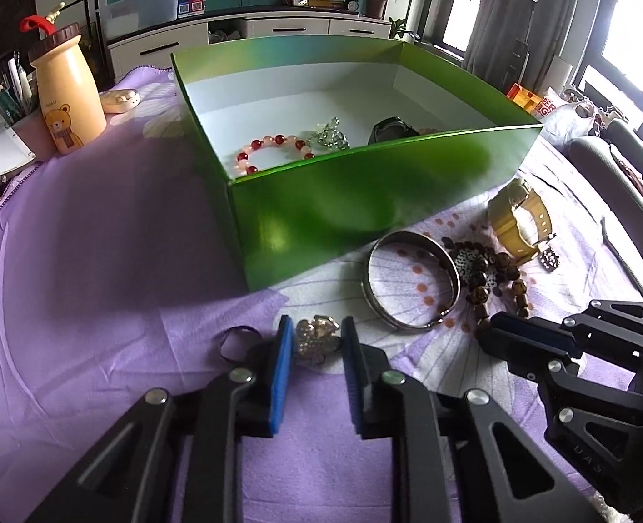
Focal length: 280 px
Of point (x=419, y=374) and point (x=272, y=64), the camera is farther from point (x=272, y=64).
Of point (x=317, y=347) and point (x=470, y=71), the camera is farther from point (x=470, y=71).
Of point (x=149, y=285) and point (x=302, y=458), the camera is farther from point (x=149, y=285).
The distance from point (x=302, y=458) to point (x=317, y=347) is five centimetres.
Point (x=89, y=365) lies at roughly ten centimetres from the camera.
